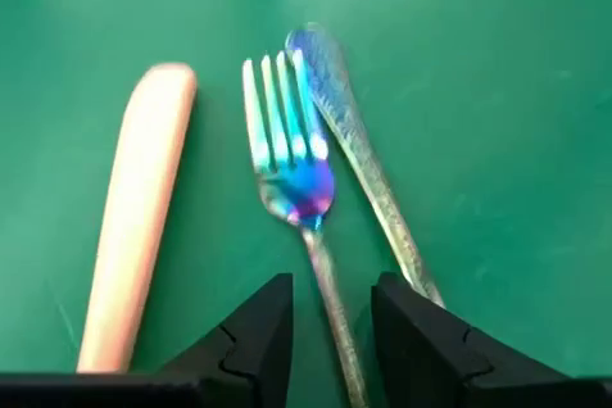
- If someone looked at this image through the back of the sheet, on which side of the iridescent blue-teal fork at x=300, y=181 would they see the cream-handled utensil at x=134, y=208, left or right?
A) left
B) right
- B
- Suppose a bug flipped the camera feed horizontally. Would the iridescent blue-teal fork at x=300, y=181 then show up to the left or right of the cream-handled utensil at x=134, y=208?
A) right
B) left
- B
